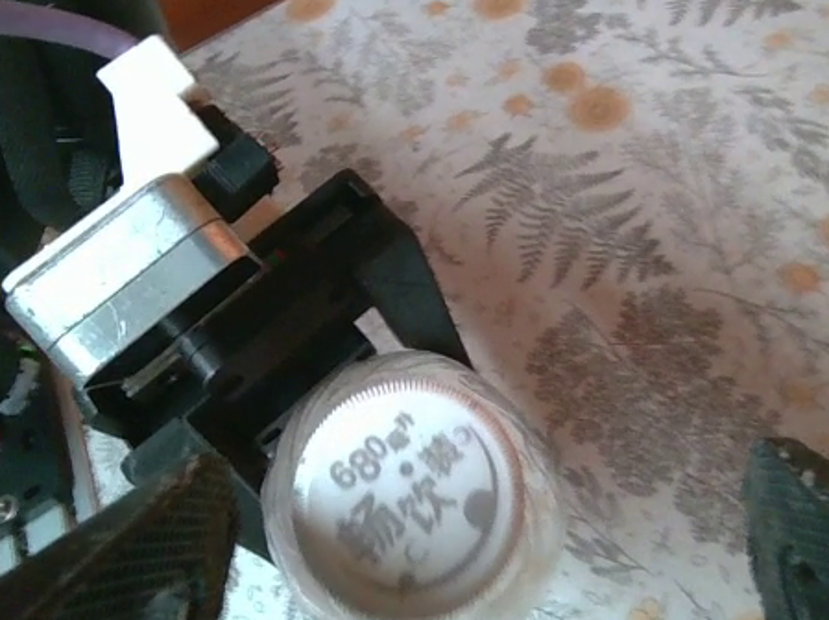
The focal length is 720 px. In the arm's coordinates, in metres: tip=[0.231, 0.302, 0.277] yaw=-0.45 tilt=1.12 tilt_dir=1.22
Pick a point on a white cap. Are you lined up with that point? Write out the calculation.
White cap: at (431, 524)
Going straight down, the gripper lands: below the image
Offset right in the image ≈ -0.023 m
Offset up in the image ≈ 0.008 m
Image right, in the arm's axes = (cos(yaw), sin(yaw)) = (cos(-0.45), sin(-0.45)) = (0.900, -0.435)
Image up, in the arm's axes = (-sin(yaw), cos(yaw)) = (0.435, 0.900)
Move = offset right × image right + offset up × image up = -0.023 × (0.900, -0.435) + 0.008 × (0.435, 0.900) = (-0.017, 0.017) m
Target = tip + move = (0.231, 0.302) + (-0.017, 0.017) = (0.214, 0.319) m
Length of the move = √((-0.017)² + 0.017²) = 0.024 m
Lined up (within 0.02 m)? 0.024 ≥ 0.02, so no
